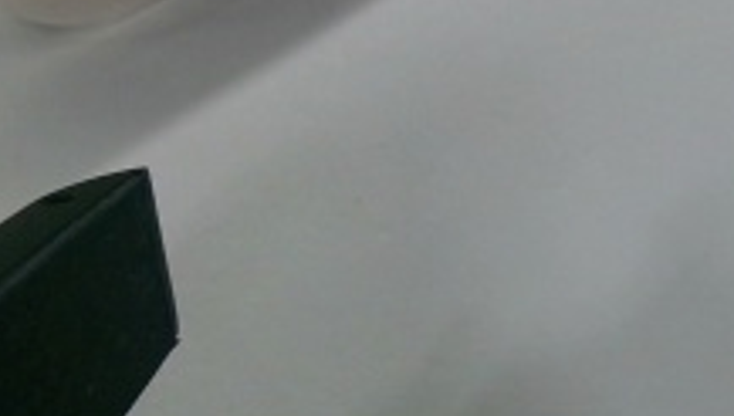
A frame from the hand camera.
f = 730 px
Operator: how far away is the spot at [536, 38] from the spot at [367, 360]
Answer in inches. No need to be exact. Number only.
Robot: 4
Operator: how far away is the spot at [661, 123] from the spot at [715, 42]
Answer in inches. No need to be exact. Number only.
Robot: 1
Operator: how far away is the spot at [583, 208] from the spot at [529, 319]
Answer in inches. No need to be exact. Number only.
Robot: 1
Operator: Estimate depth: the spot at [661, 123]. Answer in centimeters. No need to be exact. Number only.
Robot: 16
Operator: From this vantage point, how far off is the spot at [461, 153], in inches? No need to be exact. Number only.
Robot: 6
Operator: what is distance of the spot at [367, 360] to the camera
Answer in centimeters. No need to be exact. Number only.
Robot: 14
